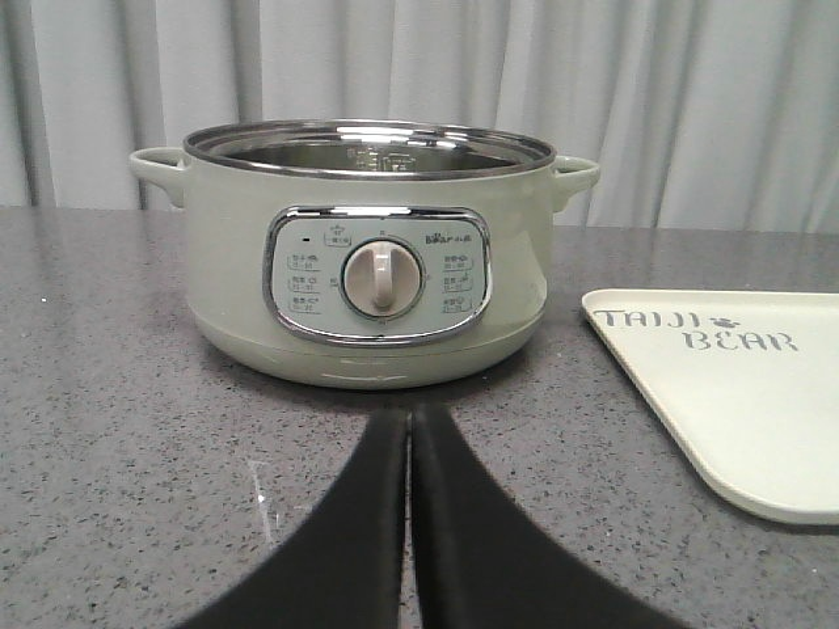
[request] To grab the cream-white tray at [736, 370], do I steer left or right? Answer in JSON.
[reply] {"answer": "right"}
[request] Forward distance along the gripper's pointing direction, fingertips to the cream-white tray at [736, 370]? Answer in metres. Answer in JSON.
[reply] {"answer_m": 0.265}
